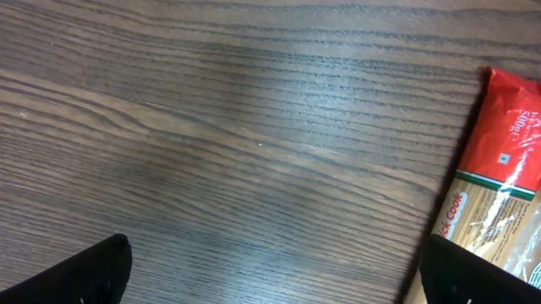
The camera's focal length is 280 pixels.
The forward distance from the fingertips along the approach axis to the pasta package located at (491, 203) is 2.6 in.
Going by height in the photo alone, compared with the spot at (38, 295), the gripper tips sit higher.
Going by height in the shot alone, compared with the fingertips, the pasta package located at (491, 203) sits higher.
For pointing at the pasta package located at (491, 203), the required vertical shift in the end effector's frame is down.
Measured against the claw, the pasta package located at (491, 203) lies right.
